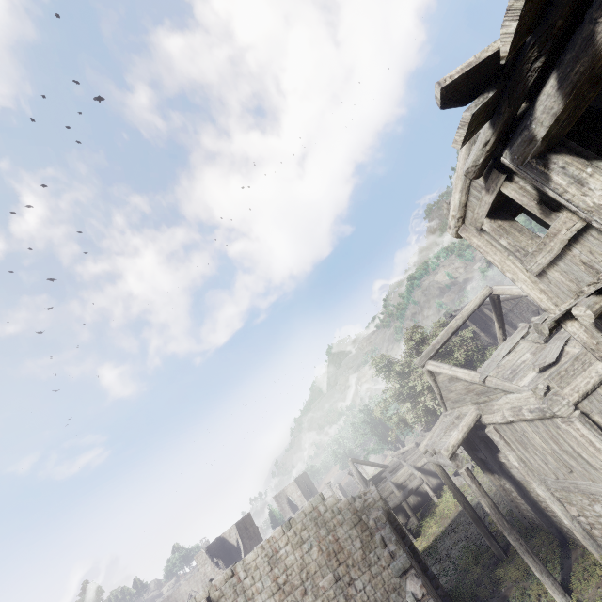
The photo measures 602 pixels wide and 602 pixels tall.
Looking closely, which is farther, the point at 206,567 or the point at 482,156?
the point at 206,567

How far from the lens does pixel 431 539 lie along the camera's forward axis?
20875mm

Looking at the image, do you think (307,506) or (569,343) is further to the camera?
(307,506)

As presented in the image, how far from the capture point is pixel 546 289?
18.1 feet

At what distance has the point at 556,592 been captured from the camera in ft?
32.9

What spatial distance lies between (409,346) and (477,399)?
13.4 m

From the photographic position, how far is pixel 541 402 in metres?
8.54

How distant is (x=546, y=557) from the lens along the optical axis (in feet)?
40.1

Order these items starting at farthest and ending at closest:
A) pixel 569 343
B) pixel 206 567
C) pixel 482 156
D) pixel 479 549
1. pixel 206 567
2. pixel 479 549
3. pixel 569 343
4. pixel 482 156

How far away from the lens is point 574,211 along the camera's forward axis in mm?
4152

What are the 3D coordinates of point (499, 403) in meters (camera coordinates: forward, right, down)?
(10.52, 6.96, 3.60)

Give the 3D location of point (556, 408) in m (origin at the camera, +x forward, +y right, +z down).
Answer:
(8.15, 6.91, 2.92)

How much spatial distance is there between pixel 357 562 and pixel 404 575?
141 inches

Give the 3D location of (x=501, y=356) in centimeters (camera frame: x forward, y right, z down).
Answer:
(1060, 707, 194)

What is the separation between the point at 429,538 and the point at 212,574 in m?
31.5

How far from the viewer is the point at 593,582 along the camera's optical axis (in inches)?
389

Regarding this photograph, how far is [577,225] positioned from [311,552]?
17.6 meters

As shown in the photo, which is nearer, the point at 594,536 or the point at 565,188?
the point at 565,188

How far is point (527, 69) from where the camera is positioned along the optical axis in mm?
3553

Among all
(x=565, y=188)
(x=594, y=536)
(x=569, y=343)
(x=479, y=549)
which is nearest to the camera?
(x=565, y=188)

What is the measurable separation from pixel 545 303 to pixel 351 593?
1619 centimetres

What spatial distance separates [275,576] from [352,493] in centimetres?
6296

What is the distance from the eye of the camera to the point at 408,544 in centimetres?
1426
